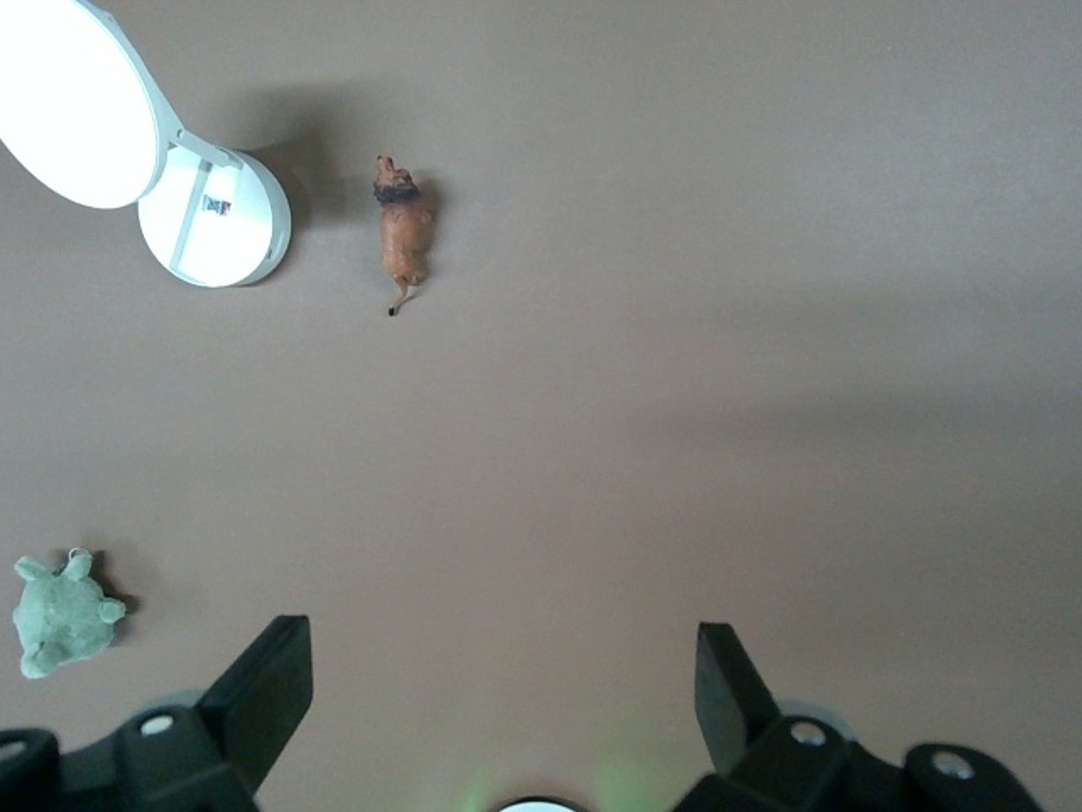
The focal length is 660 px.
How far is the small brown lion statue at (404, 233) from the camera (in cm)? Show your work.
Physical size ≈ 3.5 cm
Edge pixels: (381, 236), (423, 231)
Apparent size = sqrt((423 - 381)^2 + (236 - 231)^2) = 42 px
Depth = focal length * physical size / apparent size = 660 * 3.5 / 42 = 55.0 cm
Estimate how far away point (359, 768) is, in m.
0.71
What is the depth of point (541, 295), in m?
0.58
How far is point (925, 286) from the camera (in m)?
0.56
